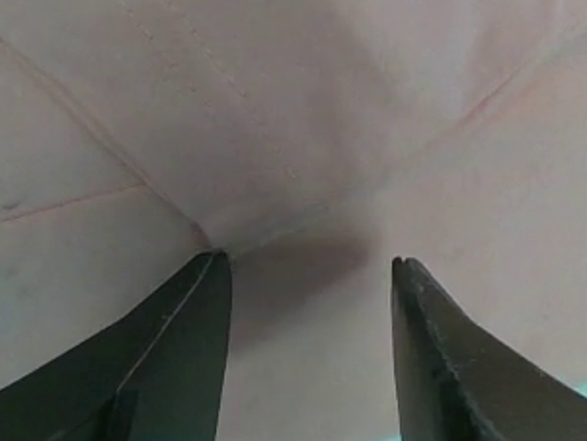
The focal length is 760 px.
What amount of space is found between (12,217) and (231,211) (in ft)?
0.13

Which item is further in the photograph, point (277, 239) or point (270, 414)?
point (270, 414)

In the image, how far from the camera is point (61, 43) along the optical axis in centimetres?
13.4

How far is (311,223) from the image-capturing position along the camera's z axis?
0.16 meters

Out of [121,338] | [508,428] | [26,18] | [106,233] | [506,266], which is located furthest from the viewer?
[506,266]

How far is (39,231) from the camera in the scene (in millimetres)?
148

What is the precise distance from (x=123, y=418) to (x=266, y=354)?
0.09 meters

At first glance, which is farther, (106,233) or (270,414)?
(270,414)

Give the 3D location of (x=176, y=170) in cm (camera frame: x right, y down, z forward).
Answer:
(-2.2, -1.0, 14.9)

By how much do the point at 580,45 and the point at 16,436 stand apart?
0.13m

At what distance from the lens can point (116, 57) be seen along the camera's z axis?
5.38 inches

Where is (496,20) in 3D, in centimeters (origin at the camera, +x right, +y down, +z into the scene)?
(4.2, -4.1, 15.0)

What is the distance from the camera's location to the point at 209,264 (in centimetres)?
13.8

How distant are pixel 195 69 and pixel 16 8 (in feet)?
0.11

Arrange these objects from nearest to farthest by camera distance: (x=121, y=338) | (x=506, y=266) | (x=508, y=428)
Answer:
(x=508, y=428) < (x=121, y=338) < (x=506, y=266)

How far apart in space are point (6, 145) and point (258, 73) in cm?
4.7

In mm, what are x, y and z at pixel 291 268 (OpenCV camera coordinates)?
(0, 10, 165)

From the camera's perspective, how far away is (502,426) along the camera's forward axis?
0.07 metres

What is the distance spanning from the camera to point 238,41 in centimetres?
14.0

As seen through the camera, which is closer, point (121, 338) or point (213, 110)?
point (121, 338)

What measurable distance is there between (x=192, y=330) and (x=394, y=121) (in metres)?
0.07

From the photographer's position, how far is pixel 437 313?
0.11m

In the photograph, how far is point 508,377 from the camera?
8.7cm
